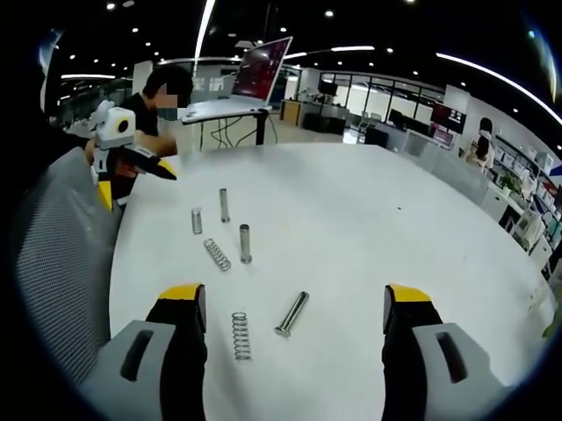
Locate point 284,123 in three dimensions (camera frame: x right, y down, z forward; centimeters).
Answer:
(-7.6, -223.8, 456.3)

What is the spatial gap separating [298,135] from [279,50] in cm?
352.5

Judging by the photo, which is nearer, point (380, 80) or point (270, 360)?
point (270, 360)

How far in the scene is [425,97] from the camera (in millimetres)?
3243

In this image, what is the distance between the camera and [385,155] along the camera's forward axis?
0.858m

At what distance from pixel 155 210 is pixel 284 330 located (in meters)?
0.313

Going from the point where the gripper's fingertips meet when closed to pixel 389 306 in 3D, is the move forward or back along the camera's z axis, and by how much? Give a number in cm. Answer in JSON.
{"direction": "back", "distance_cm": 6.0}

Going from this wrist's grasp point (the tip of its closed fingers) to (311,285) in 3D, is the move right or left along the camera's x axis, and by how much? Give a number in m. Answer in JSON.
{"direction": "right", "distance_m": 0.025}

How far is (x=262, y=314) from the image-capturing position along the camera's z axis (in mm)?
178

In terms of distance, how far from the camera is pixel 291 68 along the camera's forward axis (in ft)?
15.413

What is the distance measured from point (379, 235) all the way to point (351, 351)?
222mm

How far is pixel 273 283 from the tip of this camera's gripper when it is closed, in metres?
0.097

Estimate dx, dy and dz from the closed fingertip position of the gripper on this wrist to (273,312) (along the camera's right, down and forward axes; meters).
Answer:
(-0.020, 0.054, 0.056)

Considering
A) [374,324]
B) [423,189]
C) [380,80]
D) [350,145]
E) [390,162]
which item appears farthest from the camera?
[380,80]

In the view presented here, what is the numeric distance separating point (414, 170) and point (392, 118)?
161.98 inches

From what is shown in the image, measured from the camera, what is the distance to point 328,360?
0.137m

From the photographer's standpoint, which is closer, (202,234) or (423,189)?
(202,234)

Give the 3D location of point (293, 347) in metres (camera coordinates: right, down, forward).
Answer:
(0.006, 0.141, 0.148)

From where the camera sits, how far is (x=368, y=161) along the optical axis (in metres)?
0.693

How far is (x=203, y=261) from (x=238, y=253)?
0.168ft

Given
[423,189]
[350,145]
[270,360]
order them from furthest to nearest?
[350,145] → [423,189] → [270,360]

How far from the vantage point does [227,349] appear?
5.41 inches

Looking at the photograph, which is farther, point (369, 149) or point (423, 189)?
point (369, 149)

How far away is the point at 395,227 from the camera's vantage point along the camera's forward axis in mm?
340

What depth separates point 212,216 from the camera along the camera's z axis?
0.307 meters

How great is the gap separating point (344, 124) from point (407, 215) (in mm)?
4965

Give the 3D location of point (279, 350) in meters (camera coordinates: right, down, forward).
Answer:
(-0.008, 0.142, 0.145)
